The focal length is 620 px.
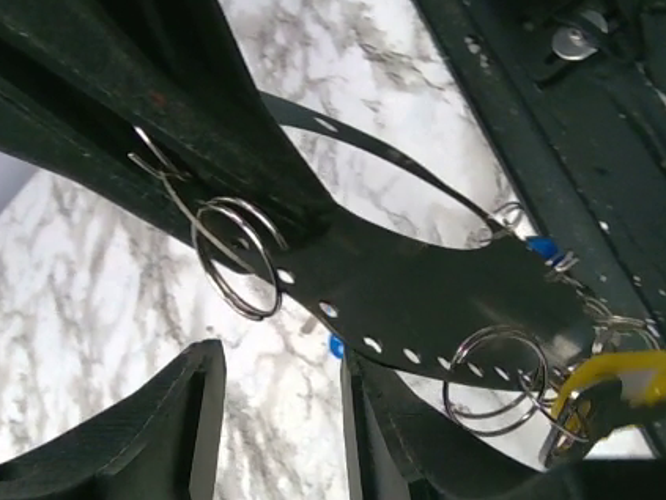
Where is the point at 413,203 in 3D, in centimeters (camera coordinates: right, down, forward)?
(5.5, -3.1, 42.8)

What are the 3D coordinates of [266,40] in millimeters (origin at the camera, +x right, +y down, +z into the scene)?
(-61, -192, 572)

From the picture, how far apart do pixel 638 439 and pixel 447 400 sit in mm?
104

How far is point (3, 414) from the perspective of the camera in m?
0.724

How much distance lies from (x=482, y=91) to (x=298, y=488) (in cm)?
30.0

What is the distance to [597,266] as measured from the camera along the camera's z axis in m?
0.345

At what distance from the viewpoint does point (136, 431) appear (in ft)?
0.294

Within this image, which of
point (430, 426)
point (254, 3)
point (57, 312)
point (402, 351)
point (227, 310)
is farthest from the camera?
point (57, 312)

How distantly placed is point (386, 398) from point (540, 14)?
356 millimetres

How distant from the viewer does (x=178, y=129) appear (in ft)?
0.354

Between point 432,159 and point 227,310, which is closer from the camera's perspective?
point 432,159

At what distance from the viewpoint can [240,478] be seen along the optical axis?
0.462 m

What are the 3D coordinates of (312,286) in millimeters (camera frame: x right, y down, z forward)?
(-4, 7, 120)

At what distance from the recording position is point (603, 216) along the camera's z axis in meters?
0.349

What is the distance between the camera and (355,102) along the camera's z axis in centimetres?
48.4

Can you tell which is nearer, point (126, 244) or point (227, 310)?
point (227, 310)

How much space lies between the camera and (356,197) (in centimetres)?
46.1

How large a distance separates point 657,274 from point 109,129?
0.301 meters

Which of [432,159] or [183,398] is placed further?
[432,159]

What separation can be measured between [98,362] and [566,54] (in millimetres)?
506

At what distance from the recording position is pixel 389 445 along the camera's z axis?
8.8cm

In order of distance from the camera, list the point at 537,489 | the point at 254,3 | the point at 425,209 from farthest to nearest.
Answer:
the point at 254,3 > the point at 425,209 > the point at 537,489

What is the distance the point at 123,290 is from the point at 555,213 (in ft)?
1.418
